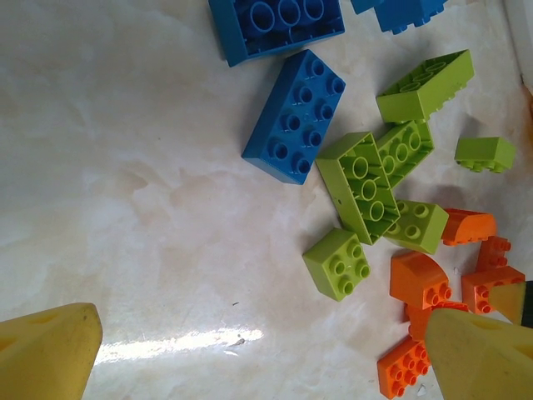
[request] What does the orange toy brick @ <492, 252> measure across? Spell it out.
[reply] three centimetres
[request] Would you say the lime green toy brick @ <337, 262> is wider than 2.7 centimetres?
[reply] yes
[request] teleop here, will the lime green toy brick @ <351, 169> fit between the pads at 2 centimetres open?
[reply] no
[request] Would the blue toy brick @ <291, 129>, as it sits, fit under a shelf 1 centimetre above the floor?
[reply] no
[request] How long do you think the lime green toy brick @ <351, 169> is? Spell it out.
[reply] seven centimetres
